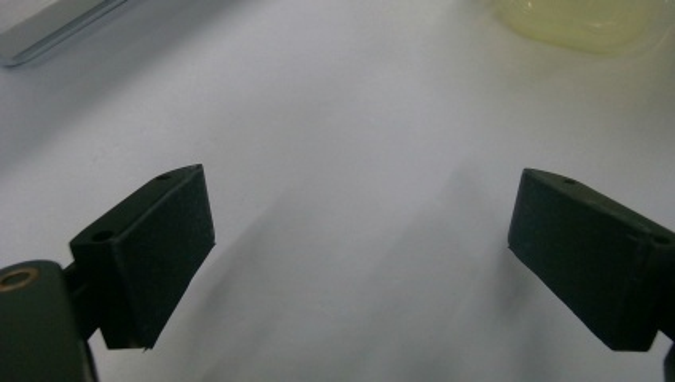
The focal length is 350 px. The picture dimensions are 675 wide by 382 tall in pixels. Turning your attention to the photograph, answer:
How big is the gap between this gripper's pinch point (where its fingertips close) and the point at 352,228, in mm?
14

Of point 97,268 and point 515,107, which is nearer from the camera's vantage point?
point 97,268

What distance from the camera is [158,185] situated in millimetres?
79

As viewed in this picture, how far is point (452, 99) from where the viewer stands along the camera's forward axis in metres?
0.138

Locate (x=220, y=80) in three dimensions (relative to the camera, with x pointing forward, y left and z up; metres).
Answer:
(0.145, 0.049, 0.047)

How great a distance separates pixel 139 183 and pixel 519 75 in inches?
6.16

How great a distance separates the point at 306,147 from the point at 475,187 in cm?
6.3

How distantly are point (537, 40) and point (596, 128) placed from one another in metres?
0.047

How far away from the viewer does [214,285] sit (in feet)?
0.369

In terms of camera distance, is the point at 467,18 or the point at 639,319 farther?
the point at 467,18

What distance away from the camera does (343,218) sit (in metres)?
0.120

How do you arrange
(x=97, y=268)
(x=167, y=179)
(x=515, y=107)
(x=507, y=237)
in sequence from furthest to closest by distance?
(x=515, y=107)
(x=507, y=237)
(x=167, y=179)
(x=97, y=268)

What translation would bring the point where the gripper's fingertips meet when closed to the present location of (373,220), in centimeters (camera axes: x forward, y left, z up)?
(0.8, -0.2, -0.8)

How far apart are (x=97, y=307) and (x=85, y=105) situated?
11.4 cm

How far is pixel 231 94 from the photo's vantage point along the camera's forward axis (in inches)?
5.58

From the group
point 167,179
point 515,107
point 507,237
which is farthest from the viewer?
point 515,107

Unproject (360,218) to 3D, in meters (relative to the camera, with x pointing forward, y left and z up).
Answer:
(0.120, -0.008, -0.010)

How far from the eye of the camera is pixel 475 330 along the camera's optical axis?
4.13 inches

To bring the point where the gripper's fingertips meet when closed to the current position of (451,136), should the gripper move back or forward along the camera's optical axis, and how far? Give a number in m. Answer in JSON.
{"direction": "forward", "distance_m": 0.020}

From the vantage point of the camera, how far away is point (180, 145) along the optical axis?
5.25 inches

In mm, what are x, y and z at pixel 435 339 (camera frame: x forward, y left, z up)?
(104, -30, -45)

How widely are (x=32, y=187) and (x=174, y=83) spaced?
2.57 inches

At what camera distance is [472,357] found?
0.335ft

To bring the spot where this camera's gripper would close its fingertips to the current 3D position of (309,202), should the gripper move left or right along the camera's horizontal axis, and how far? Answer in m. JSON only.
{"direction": "left", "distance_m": 0.020}

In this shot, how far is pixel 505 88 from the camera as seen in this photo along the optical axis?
140 mm

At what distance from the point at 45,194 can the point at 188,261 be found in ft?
0.284

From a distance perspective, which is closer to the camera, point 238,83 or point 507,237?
point 507,237
